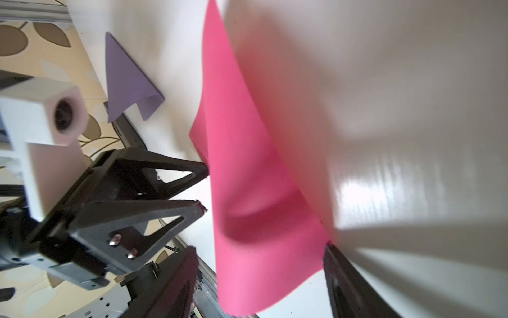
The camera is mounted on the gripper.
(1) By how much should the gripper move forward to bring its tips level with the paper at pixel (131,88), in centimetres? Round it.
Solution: Something like 17 cm.
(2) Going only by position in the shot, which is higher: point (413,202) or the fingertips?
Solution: In the shot, point (413,202) appears higher than the fingertips.
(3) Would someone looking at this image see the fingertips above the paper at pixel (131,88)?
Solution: No.
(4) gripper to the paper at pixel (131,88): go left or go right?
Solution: That's left.
